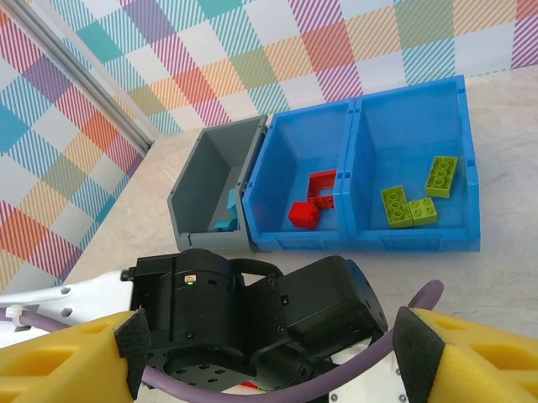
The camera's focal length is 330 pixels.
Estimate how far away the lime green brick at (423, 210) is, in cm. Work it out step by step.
Real size ≈ 3.2 cm
Endpoints: (411, 214), (435, 208)
Size in the image = √((435 - 411)² + (214 - 208)²) = 25 px
Distance = focal length × real size / size in the image = 330 × 3.2 / 25 = 42.2 cm
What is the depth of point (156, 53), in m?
0.78
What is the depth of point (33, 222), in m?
0.77
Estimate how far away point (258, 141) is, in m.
0.57
